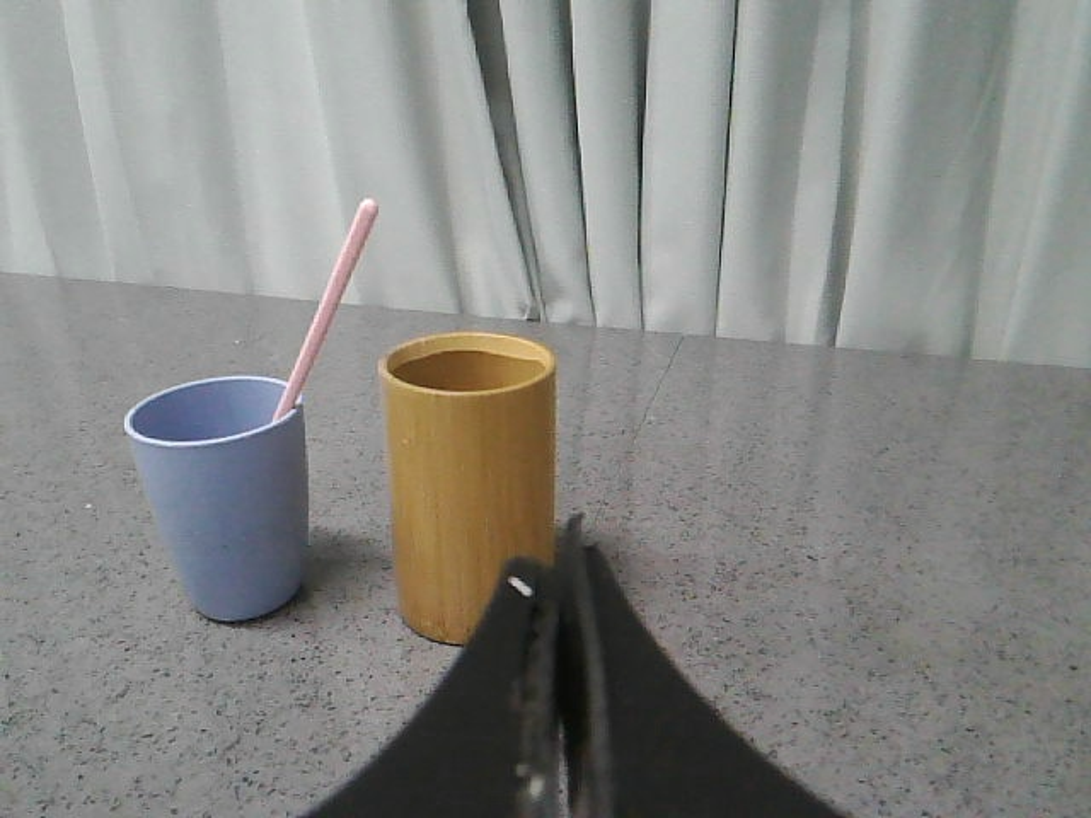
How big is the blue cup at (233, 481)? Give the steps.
Real size ≈ 12.1 cm
Edge pixels: (201, 380), (273, 609)
Size in pixels = √((273 - 201)² + (609 - 380)²) = 240 px
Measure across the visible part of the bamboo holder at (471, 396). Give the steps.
Real size ≈ 7.3 cm
Edge pixels: (391, 488), (553, 488)
Size in pixels = 553 - 391 = 162 px
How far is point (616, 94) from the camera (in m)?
0.75
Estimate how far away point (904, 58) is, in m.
0.67
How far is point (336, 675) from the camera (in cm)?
38.0
